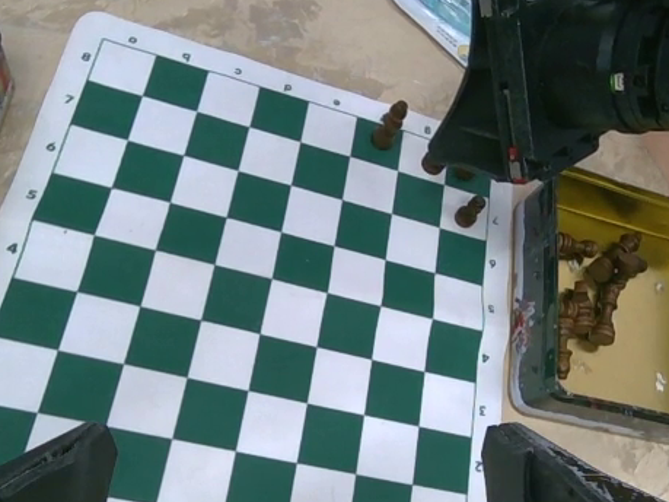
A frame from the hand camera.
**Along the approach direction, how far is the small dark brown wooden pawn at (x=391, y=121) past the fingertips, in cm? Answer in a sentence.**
In the gripper's forward direction, the gap from the tips to the small dark brown wooden pawn at (x=391, y=121) measures 32.0 centimeters.

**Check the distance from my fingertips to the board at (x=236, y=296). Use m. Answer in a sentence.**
Right now, the board at (x=236, y=296) is 0.256 meters from the gripper tips.

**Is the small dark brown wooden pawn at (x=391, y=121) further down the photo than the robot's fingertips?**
No.

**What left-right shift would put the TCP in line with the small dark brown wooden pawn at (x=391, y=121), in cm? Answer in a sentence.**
Compared with the fingertips, the small dark brown wooden pawn at (x=391, y=121) sits off to the side by 4.5 centimeters to the right.

